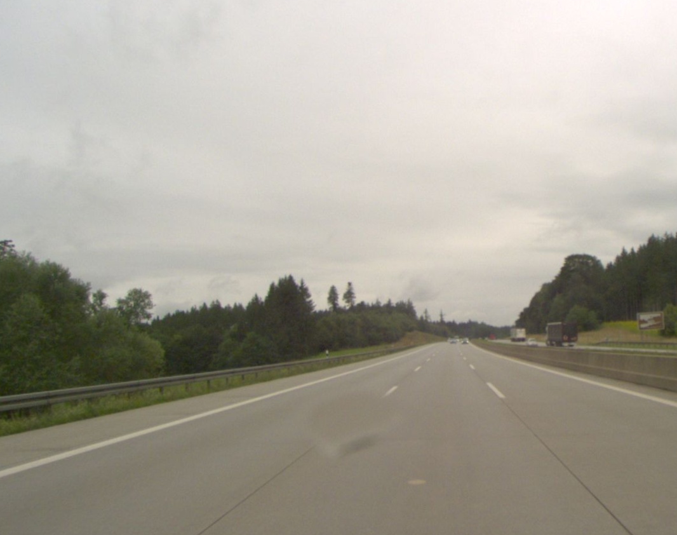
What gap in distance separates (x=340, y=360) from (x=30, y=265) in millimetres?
25314

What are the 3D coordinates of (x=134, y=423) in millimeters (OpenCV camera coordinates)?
(-4725, 3804, 14570)

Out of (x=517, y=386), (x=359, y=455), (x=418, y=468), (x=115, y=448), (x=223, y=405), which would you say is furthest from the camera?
(x=517, y=386)

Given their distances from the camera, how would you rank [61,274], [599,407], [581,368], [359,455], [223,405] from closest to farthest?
1. [359,455]
2. [599,407]
3. [223,405]
4. [581,368]
5. [61,274]

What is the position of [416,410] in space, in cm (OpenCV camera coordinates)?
(203, 356, 1397)

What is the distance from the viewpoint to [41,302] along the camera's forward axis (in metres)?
44.1

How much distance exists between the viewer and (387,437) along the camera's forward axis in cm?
1009

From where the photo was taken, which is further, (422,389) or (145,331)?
(145,331)

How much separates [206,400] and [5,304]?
34302 mm

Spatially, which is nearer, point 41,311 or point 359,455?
point 359,455

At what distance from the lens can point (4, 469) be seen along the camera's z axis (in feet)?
31.0

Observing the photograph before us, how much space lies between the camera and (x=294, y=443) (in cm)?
1017

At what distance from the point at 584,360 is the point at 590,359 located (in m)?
1.10

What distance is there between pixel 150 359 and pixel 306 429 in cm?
4491

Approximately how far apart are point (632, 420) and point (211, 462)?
25.4ft

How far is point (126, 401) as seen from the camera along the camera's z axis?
18.2 meters

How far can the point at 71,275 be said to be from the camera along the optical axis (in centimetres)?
4874

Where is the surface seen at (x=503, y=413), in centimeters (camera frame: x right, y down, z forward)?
(384, 331, 1248)

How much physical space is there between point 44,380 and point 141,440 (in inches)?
1486

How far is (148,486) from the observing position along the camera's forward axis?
297 inches

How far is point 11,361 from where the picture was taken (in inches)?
1725

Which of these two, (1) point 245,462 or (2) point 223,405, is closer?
(1) point 245,462

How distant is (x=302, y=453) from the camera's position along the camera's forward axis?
915cm
